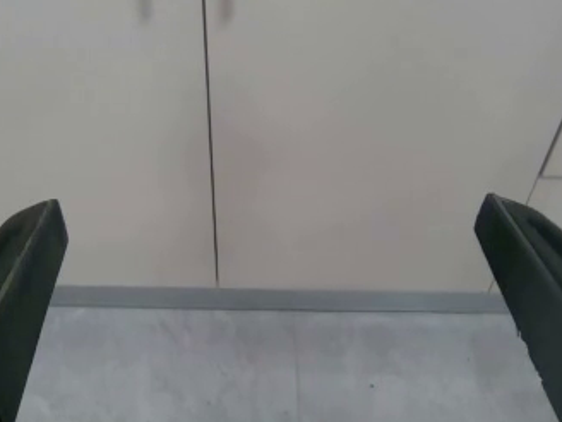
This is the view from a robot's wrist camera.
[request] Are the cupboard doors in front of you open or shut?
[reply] They are shut.
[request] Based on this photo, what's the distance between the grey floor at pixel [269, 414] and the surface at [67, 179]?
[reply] 45.8 centimeters
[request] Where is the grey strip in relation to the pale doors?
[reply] The grey strip runs along the bottom, just below the pale doors and next to the floor.
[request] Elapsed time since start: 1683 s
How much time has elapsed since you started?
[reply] 1683 seconds have elapsed since the start.
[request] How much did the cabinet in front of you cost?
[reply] Can't tell from the photo.
